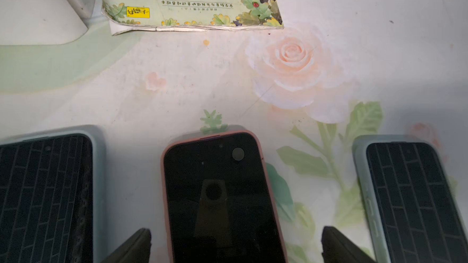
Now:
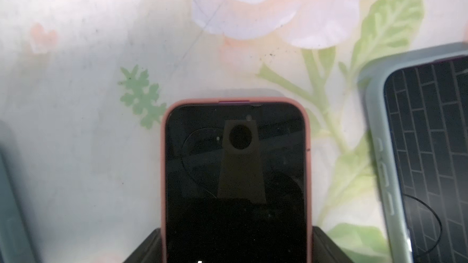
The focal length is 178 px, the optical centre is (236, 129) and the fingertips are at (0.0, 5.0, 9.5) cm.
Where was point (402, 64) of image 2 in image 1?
[374, 140]
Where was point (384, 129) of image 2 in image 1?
[368, 176]
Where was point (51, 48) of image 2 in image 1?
[158, 88]
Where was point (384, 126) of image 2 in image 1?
[367, 175]
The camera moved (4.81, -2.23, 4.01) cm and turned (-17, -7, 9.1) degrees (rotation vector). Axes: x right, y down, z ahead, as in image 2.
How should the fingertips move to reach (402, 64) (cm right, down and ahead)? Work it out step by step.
In image 1: (374, 140)
Lens distortion: small, but non-square pixels can throw off triangulation
Estimated depth ≈ 8.8 cm
Right of the camera ≈ 8.3 cm
Down from the camera ≈ -3.0 cm
Offset = (right, down, depth) - fingertips = (8.3, -3.0, 8.8) - (0.0, 5.0, 9.5) = (8.3, -8.0, -0.7) cm
Would closing now pinch that exact spot? no
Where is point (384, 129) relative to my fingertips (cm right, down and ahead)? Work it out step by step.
In image 1: (368, 176)
Lens distortion: small, but non-square pixels can throw off triangulation
Estimated depth ≈ 8.8 cm
Right of the camera = (x - centre x) * depth / focal length = (384 - 236) * 8.8 / 178 = 7.3 cm
Down from the camera = (y - centre y) * depth / focal length = (129 - 129) * 8.8 / 178 = 0.0 cm
Offset = (right, down, depth) - fingertips = (7.3, 0.0, 8.8) - (0.0, 5.0, 9.5) = (7.3, -5.0, -0.7) cm
Would closing now pinch that exact spot? no
